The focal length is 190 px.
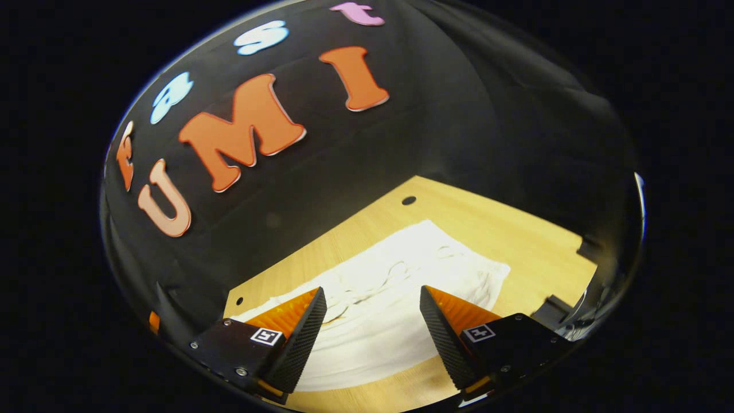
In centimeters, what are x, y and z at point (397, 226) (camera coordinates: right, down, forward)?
(9.1, 5.6, 56.2)

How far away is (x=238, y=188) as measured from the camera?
21.52 inches

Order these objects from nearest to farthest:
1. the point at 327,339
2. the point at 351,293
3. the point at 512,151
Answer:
the point at 327,339
the point at 351,293
the point at 512,151

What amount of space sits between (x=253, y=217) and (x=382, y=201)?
0.53 m

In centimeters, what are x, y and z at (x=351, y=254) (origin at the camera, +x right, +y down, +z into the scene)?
(-4.9, 14.9, 53.5)

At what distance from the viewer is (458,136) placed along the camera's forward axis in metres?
0.72

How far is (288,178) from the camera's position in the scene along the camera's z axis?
0.61 metres

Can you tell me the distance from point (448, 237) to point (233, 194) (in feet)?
2.38

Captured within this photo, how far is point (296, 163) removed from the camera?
1.965 ft

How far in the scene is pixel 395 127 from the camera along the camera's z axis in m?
0.69

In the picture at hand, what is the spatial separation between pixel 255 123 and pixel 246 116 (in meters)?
0.05

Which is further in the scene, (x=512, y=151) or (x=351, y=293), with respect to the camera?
(x=512, y=151)

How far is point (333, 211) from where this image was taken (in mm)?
711

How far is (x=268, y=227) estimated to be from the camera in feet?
2.10

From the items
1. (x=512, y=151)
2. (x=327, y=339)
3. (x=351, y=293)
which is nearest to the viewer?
(x=327, y=339)

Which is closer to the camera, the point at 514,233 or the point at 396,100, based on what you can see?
the point at 514,233

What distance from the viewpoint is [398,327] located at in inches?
10.52

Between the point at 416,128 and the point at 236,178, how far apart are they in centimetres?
77.5

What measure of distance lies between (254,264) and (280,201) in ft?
1.15

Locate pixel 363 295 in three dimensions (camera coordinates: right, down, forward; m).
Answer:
(-0.011, 0.213, 0.368)

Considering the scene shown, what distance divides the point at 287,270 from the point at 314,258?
134mm

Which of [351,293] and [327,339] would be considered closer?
[327,339]

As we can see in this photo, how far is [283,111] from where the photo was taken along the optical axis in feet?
1.69
